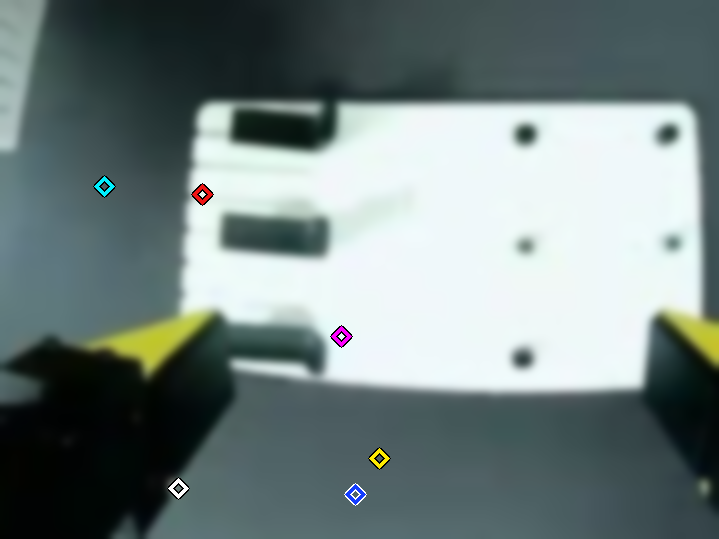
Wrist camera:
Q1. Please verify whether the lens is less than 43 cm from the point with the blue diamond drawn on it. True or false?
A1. True

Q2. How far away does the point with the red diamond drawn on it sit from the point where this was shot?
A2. About 34.3 cm

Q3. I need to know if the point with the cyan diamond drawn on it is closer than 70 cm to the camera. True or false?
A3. True

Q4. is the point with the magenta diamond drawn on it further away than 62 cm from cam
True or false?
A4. False

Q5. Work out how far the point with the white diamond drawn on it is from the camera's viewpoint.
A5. About 35.6 cm

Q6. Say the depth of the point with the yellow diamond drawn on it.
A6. About 32.5 cm

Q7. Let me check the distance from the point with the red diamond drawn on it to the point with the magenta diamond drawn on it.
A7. About 11.8 cm

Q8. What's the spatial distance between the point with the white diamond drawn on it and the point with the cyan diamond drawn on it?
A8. About 20.7 cm

